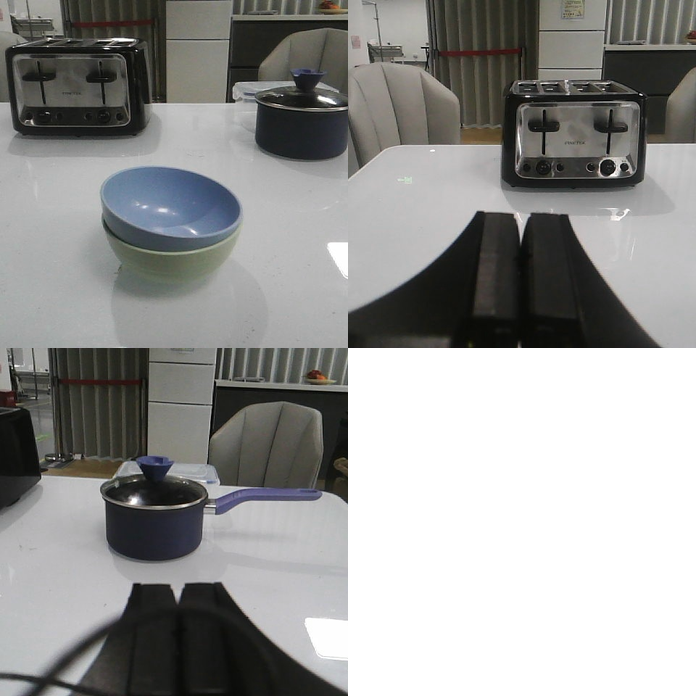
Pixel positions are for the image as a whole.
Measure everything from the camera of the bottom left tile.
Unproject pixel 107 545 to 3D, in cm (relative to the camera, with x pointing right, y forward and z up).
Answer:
(-11.0, 58.6, -3.9)

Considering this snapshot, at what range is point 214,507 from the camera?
0.580 metres

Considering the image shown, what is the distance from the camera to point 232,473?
5.300ft

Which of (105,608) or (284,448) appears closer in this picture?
(105,608)

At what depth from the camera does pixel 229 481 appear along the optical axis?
5.340ft

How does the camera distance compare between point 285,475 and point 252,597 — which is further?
point 285,475

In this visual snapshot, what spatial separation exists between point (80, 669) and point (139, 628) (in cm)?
29.1

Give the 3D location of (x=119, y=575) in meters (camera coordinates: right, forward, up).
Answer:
(-0.076, 0.505, -0.075)

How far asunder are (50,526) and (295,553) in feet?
1.399

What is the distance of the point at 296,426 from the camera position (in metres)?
1.476

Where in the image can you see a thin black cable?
(49,676)

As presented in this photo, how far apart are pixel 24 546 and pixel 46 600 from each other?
0.524 ft

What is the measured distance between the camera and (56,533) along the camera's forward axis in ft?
2.016

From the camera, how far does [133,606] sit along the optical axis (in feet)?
0.340

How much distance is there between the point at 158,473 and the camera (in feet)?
1.817

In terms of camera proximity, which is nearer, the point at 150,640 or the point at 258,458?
the point at 150,640

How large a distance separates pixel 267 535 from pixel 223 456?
96.8cm

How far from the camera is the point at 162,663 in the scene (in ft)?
0.269
